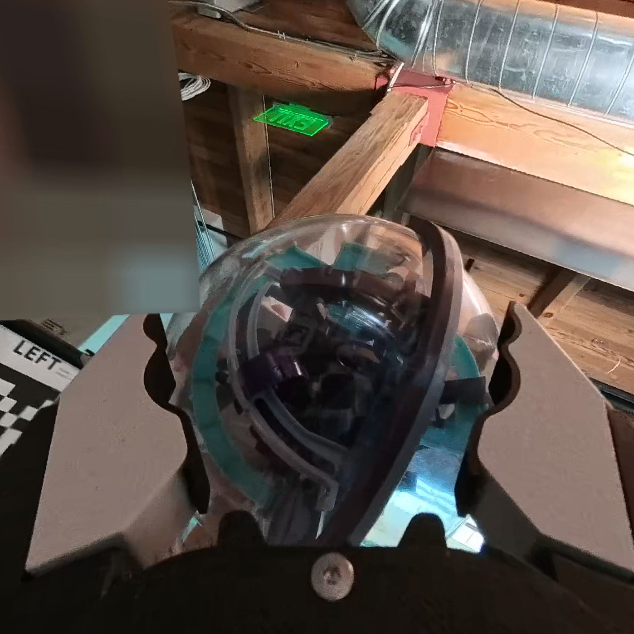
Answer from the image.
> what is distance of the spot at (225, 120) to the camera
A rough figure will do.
about 10 feet
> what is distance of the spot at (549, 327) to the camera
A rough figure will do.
about 10 feet
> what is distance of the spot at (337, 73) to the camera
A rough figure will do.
about 6 feet
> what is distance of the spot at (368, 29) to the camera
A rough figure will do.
about 4 feet
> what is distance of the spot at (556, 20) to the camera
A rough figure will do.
about 4 feet
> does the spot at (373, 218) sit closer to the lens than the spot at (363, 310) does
no
